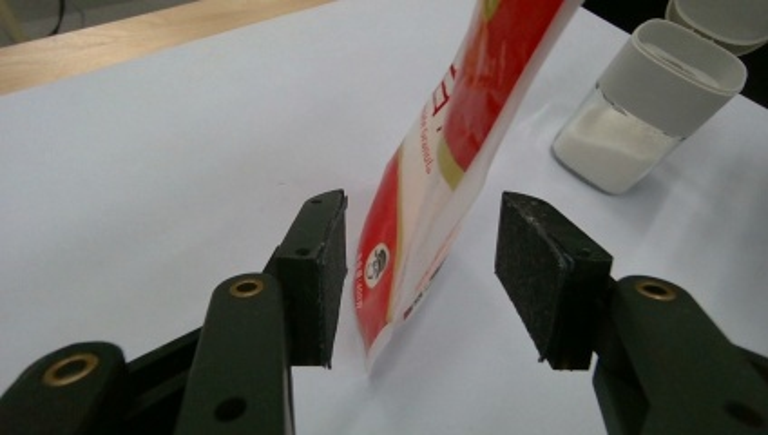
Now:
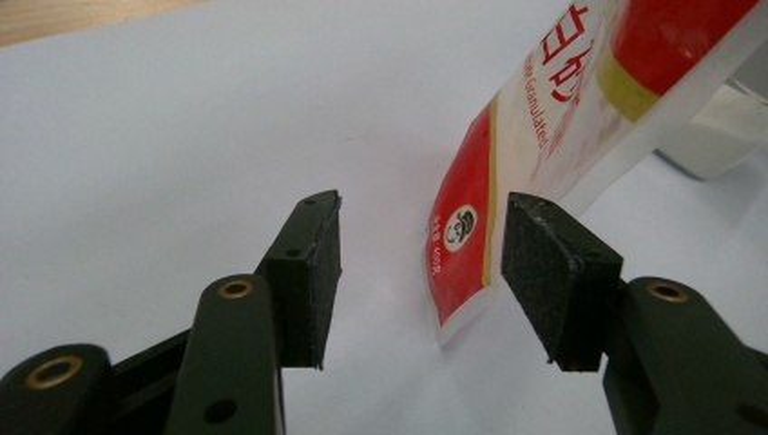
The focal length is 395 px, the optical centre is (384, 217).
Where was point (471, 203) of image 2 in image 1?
[385, 242]
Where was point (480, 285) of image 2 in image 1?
[385, 321]
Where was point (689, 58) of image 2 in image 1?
[481, 140]
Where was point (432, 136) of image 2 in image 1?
[361, 174]
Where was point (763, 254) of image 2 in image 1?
[668, 259]
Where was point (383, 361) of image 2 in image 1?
[313, 397]
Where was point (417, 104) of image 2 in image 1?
[347, 143]
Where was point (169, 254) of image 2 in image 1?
[99, 313]
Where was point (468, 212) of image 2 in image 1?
[382, 250]
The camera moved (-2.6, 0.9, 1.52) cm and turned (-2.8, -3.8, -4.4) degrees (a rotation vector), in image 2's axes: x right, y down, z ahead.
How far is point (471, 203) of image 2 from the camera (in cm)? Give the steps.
Match in image 1: (385, 242)
Lens distortion: small
Corrected for the turn = (385, 242) rotated by (2.8, 3.8, 4.4) degrees = (410, 224)
Disparity in x = 410 - 471 = -61 px
Pixels from centre = 410 - 384 = 26 px
Depth = (focal length · move right - pixels from centre · move ahead) / disparity = (395 · (-2.6) - 26 · 1.52) / (-61) = (-1027 - 39.52) / (-61) = -1066.52 / (-61) = 17.5 cm
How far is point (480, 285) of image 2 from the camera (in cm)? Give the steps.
Match in image 1: (385, 321)
Lens distortion: small
Corrected for the turn = (385, 321) rotated by (2.8, 3.8, 4.4) degrees = (404, 302)
Disparity in x = 404 - 480 = -76 px
Pixels from centre = 404 - 384 = 20 px
Depth = (focal length · move right - pixels from centre · move ahead) / disparity = (395 · (-2.6) - 20 · 1.52) / (-76) = (-1027 - 30.4) / (-76) = -1057.4 / (-76) = 13.9 cm
